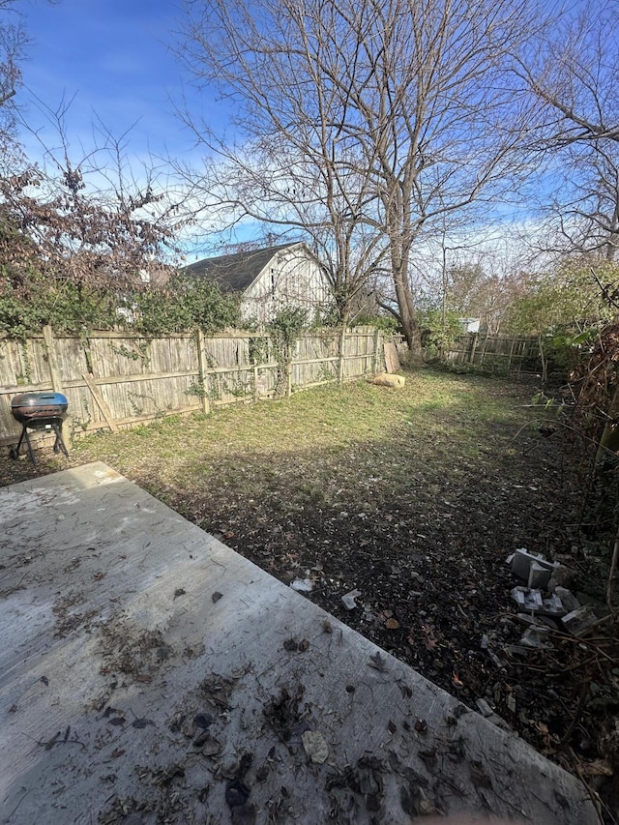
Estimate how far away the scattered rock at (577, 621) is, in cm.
172.8
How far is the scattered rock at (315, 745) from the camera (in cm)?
109.2
